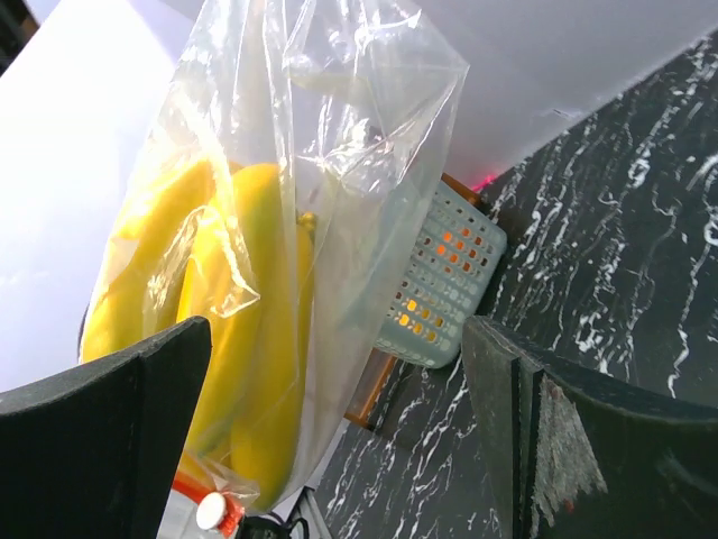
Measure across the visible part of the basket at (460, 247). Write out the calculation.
Actual size ≈ 23.7 cm
Opposite edges: (414, 361), (475, 208)
Size in the image = sqrt((475 - 414)^2 + (361 - 208)^2) = 165 px
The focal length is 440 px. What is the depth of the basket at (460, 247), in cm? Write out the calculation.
Distance = focal length * actual size / size in the image = 440 * 23.7 / 165 = 63.2 cm
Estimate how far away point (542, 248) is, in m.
0.56
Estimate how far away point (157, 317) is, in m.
0.23
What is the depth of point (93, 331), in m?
0.24
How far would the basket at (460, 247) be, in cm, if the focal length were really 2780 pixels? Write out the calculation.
Distance = focal length * actual size / size in the image = 2780 * 23.7 / 165 = 399.3 cm
